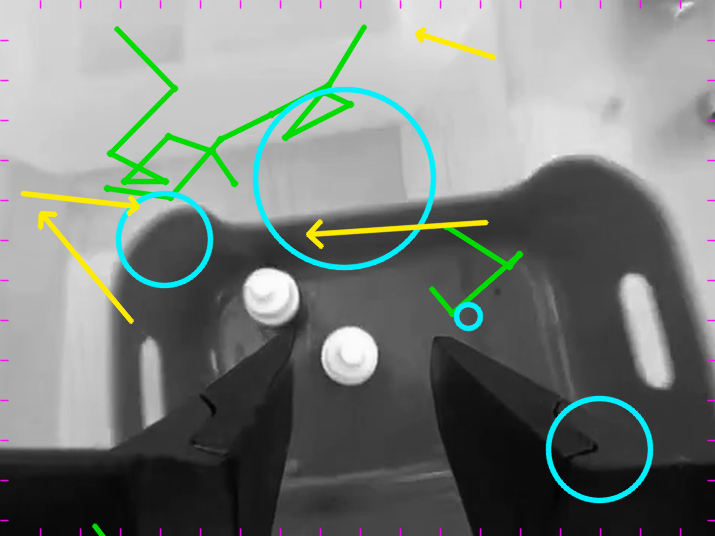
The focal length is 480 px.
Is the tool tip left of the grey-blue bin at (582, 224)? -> Yes
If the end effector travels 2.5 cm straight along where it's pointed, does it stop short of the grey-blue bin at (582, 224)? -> Yes
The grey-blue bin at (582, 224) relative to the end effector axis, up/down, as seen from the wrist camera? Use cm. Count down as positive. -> -1.8
